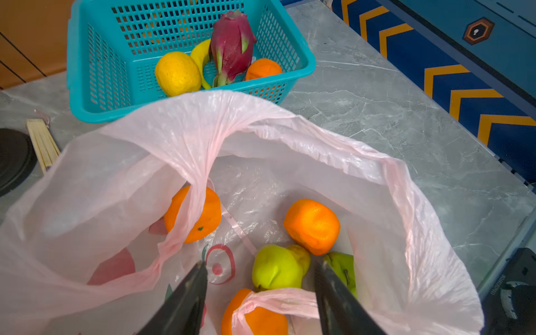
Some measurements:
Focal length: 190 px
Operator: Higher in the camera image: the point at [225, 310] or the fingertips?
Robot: In the camera image, the fingertips appear higher than the point at [225, 310].
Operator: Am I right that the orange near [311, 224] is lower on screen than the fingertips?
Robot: No.
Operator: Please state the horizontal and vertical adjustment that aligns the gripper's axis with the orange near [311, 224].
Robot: It's 6.8 centimetres right and 8.8 centimetres down.
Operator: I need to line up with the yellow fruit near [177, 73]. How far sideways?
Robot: 13.7 centimetres left.
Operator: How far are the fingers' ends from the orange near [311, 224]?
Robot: Around 16.7 centimetres to the orange near [311, 224].
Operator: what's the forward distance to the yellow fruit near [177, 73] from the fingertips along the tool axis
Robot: Around 28.8 centimetres forward.
